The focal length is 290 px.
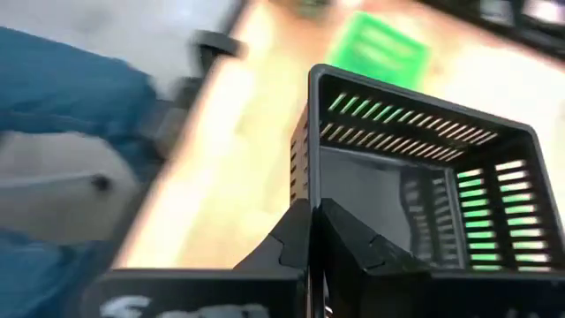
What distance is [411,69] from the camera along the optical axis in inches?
15.81

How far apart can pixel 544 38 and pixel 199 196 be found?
691 millimetres

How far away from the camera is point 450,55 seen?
49.2 centimetres

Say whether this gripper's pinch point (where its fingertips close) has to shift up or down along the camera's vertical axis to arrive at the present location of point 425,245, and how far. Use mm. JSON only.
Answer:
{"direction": "down", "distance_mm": 34}

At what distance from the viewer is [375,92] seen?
0.460 feet

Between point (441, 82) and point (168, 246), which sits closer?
point (168, 246)

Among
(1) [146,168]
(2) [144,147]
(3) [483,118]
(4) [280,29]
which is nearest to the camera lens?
(3) [483,118]

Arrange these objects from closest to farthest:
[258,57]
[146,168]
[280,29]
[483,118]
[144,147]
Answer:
[483,118], [144,147], [146,168], [258,57], [280,29]

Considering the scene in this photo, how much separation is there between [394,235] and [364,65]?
0.324 meters

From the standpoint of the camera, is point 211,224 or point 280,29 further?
point 280,29

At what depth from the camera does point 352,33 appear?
0.398m

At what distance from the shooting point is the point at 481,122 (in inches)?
6.38

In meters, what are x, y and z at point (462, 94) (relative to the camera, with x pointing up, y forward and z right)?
(0.108, 0.458, 0.287)

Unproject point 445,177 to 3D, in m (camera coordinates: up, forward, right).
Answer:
(-0.011, 0.203, 0.115)

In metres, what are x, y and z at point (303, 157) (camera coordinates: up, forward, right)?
(0.002, 0.120, 0.008)

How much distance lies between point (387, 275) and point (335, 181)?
125mm

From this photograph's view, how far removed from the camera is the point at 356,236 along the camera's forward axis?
0.073m

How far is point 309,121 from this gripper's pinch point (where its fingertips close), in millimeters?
35

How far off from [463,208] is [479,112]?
0.069m

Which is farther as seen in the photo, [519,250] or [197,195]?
[197,195]

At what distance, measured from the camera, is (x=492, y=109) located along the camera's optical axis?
1.503 feet

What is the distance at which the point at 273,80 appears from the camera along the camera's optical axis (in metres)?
0.386

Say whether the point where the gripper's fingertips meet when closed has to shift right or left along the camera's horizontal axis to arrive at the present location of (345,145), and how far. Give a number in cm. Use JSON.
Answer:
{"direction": "right", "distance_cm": 2.8}

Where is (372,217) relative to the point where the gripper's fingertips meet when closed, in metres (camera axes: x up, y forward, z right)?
(-0.016, 0.065, 0.044)

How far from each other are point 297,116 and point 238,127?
7.9 cm

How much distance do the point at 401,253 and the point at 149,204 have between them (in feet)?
0.915

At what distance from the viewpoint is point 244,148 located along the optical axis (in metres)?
0.337
